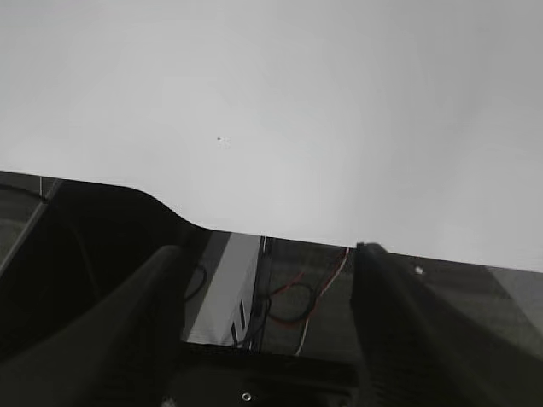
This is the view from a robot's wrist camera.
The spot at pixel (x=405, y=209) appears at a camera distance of 0.289 m.
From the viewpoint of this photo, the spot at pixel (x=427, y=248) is 0.297 m away.
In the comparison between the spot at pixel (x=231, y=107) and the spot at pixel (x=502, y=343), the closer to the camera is the spot at pixel (x=502, y=343).
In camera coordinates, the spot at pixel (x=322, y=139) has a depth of 0.278 m.
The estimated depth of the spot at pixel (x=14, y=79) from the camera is 0.286 m.
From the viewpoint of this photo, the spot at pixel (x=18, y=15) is 0.269 m away.
